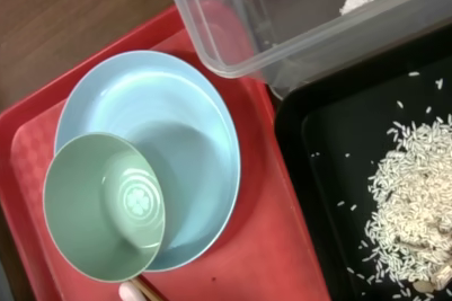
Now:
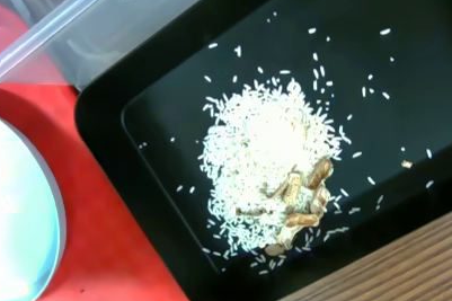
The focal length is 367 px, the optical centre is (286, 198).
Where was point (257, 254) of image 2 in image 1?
[403, 286]
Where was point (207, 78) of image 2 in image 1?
[400, 103]
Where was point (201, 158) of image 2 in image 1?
[371, 179]
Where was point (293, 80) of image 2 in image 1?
out of view
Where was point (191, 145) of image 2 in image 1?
[364, 165]
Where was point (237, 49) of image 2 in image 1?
[438, 81]
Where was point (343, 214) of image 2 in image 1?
out of view
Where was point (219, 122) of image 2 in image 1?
[400, 148]
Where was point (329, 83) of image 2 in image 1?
out of view
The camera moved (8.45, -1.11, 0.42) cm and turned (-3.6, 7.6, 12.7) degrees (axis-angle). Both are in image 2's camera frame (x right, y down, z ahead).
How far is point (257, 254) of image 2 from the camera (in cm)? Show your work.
Match in image 1: (403, 286)
Lens distortion: small
With the camera's turn undone = (403, 286) rotated by (3.6, -7.6, -12.7) degrees = (364, 238)
Shift in x = 364 - 257 = 107 px
Pixels from centre = 364 - 286 = 78 px
Depth = (focal length * move right - pixels from centre * move ahead) / shift = (367 * 8.45 - 78 * 0.42) / 107 = (3101.15 - 32.76) / 107 = 3068.39 / 107 = 28.7 cm
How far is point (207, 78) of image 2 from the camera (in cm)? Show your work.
Match in image 1: (400, 103)
Lens distortion: small
With the camera's turn undone = (400, 103) rotated by (3.6, -7.6, -12.7) degrees = (325, 64)
Shift in x = 325 - 207 = 118 px
Pixels from centre = 325 - 286 = 39 px
Depth = (focal length * move right - pixels from centre * move ahead) / shift = (367 * 8.45 - 39 * 0.42) / 118 = (3101.15 - 16.38) / 118 = 3084.77 / 118 = 26.1 cm
